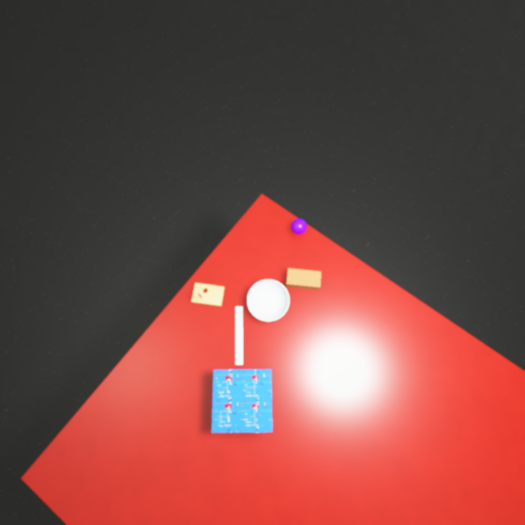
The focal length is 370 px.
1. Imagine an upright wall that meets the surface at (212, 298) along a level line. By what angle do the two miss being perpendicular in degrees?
1
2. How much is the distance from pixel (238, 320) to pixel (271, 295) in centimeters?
10.7
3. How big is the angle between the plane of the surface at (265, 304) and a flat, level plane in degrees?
0
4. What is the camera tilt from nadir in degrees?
18
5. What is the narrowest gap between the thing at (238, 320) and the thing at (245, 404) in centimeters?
1.4
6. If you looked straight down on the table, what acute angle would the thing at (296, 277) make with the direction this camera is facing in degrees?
83
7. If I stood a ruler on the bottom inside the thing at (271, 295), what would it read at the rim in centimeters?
3.2
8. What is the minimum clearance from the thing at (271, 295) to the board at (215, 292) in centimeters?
6.9
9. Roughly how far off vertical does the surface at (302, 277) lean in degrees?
90
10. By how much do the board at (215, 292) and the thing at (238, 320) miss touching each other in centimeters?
3.8
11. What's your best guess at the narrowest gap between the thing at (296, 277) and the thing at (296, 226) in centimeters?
10.5
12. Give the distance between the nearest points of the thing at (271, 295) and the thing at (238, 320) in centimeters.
2.4
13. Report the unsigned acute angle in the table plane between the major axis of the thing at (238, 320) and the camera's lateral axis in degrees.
89
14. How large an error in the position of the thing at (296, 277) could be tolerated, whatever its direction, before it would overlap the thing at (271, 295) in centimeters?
1.0
